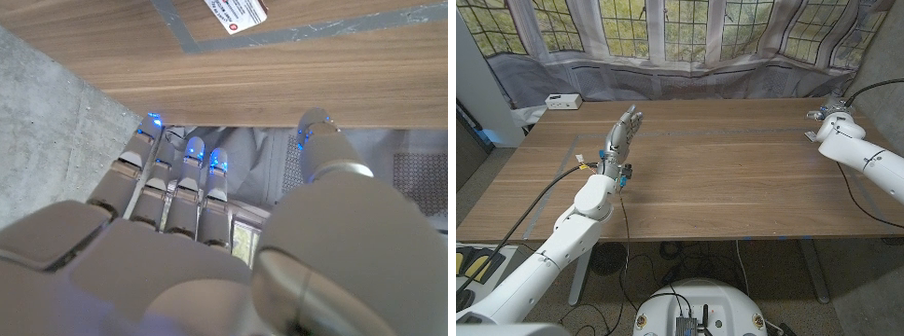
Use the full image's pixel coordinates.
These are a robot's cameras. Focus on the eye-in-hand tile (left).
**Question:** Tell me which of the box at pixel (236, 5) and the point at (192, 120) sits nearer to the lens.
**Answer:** The box at pixel (236, 5).

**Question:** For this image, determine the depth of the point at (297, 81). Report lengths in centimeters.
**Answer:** 32.0 cm.

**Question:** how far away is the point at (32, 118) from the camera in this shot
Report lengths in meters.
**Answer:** 0.308 m.

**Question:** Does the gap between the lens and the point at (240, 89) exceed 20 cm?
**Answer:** Yep.

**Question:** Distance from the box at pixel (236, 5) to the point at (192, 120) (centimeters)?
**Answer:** 33.2 cm.

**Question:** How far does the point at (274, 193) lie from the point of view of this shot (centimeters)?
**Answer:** 47.7 cm.

